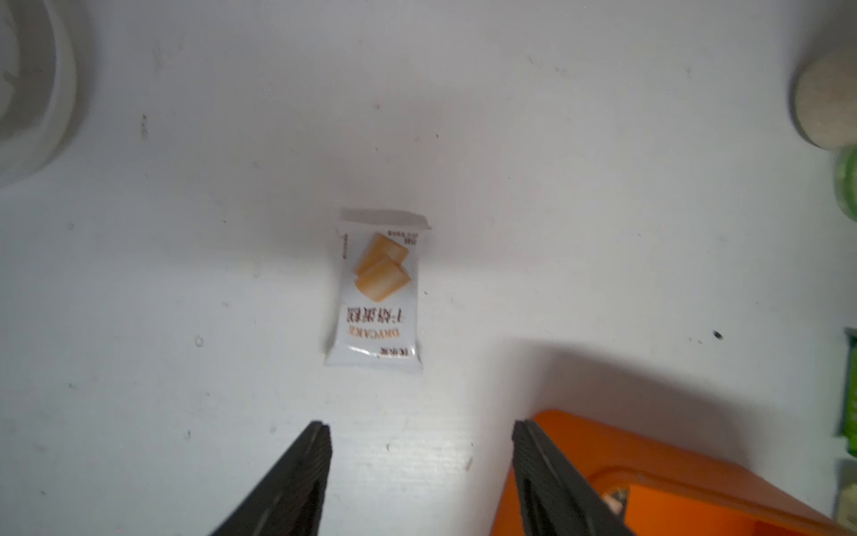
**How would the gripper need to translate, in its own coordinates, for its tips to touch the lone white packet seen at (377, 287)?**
Left 0.025 m; up 0.005 m; forward 0.075 m

